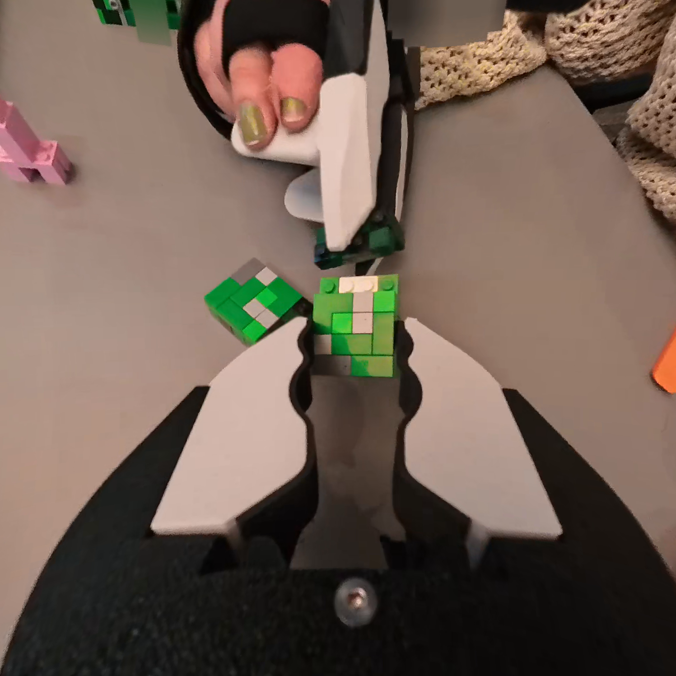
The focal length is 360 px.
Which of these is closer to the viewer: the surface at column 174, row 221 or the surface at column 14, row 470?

The surface at column 14, row 470

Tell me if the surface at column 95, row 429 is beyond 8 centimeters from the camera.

Yep

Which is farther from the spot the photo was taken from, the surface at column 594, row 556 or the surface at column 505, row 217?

The surface at column 505, row 217

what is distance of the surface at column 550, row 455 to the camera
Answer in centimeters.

7 centimeters

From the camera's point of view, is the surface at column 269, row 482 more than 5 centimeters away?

Yep

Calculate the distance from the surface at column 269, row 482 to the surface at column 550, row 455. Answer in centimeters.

6 centimeters

